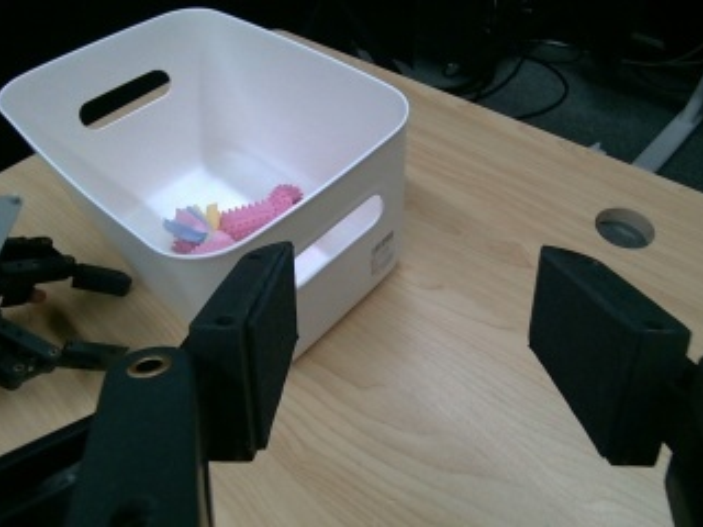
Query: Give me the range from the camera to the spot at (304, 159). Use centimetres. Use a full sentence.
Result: Looking through the camera, the spot at (304, 159) is about 43.6 centimetres away.
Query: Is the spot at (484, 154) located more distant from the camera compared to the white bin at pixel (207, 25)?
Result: Yes
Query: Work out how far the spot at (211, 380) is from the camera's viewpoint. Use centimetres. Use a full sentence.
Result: The spot at (211, 380) has a depth from the camera of 7.2 centimetres.
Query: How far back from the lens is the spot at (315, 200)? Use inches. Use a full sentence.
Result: From the viewpoint of this photo, the spot at (315, 200) is 9.9 inches away.
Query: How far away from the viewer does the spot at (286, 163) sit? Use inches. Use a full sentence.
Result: The spot at (286, 163) appears at a camera distance of 18.2 inches.
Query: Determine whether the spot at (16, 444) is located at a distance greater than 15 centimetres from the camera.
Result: Yes
